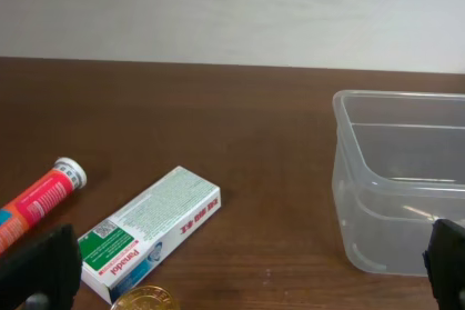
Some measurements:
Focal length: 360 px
how far left-right is the box seen at column 131, row 241 relative to the hand
(1) 3.7 in right (2) 3.7 in left
2

Depth reading at the box seen at column 131, row 241?
(1) 10.6 in (2) 23.0 in
1

on the wrist cam picture how far up or down is the box seen at column 131, row 241 from where the fingers aim
(1) 5.2 in up (2) 5.2 in down
2

